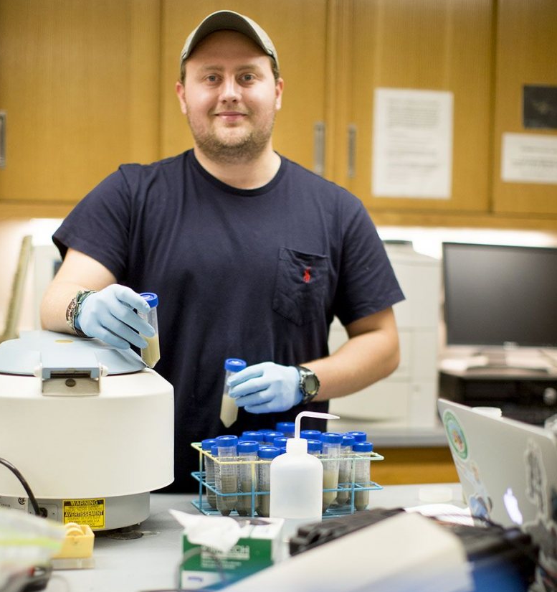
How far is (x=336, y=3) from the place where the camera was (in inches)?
111

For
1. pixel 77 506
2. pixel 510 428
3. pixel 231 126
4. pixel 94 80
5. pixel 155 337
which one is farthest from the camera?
pixel 94 80

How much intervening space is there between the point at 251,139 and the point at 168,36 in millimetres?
1141

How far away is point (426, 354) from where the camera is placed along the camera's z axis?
108 inches

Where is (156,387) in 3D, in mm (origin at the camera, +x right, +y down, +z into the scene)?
(-170, 127, 1141)

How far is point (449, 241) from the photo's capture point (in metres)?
3.19

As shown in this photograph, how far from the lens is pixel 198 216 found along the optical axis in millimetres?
1735

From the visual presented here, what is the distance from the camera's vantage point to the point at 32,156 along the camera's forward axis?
2.73m

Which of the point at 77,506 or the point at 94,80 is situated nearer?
the point at 77,506

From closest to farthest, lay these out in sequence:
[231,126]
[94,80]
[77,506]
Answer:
[77,506], [231,126], [94,80]

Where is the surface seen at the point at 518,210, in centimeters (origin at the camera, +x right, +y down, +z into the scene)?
(90, -32, 306)

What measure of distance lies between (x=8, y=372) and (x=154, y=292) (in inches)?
23.0

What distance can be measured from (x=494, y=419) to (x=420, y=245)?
7.75 feet

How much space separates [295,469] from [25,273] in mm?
1761

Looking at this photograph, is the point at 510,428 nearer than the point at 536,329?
Yes

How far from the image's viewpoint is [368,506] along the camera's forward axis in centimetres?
129

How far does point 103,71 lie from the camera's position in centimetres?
273

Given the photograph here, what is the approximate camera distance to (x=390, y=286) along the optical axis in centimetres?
179

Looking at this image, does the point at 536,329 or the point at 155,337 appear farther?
the point at 536,329

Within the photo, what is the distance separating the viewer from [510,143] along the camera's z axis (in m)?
3.02

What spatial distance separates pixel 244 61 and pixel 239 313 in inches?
21.4

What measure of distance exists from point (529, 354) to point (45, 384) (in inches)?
101

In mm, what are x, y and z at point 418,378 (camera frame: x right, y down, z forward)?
(467, 275, 2734)
